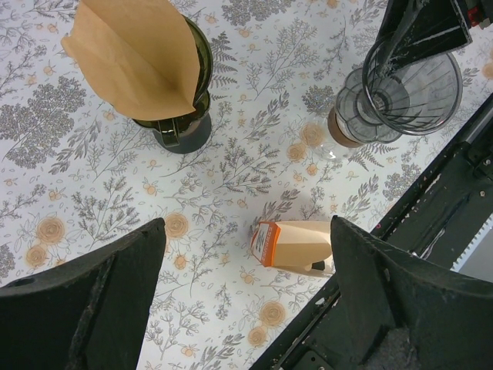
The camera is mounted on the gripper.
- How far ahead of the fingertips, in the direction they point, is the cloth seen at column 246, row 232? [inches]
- It's 6.7 inches.
